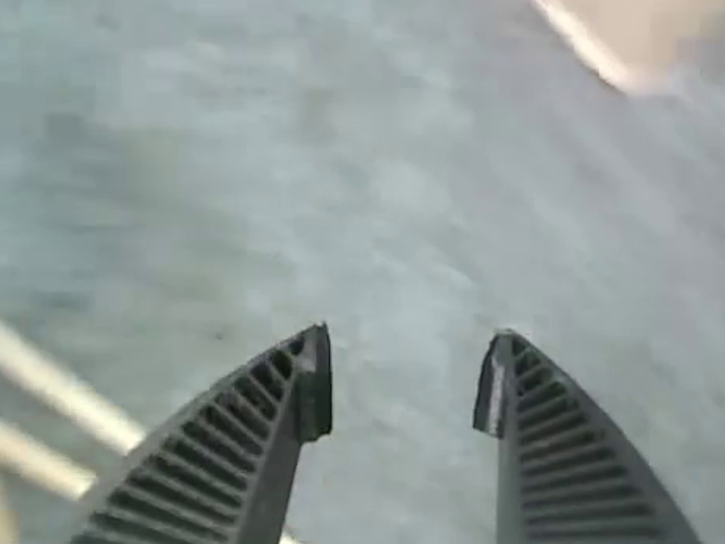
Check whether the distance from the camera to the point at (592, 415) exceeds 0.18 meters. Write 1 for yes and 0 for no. 0
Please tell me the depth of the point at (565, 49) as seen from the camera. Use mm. 242
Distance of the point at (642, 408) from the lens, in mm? 226
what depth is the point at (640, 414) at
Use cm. 22.6
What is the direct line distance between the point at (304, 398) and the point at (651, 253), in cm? 15.9
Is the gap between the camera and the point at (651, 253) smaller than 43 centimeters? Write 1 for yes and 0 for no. 1
